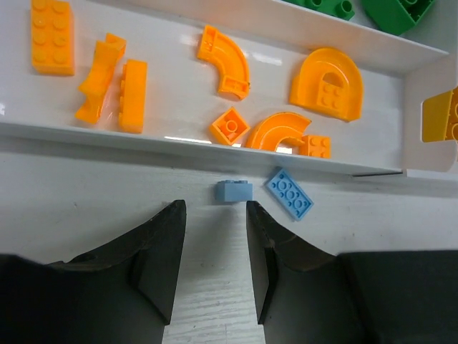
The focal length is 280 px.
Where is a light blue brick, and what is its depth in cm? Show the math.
Position in the image: (234, 190)
Opposite edges: (232, 180), (234, 202)
Apparent size = sqrt((234 - 232)**2 + (202 - 180)**2) = 22 px
True size ~ 1.2 cm
Depth = focal length * true size / apparent size = 280 * 1.2 / 22 = 15.3 cm
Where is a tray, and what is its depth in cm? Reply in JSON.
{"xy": [143, 140], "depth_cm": 12.0}
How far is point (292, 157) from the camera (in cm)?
13.6
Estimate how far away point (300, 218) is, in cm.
17.4
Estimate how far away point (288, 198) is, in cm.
17.2
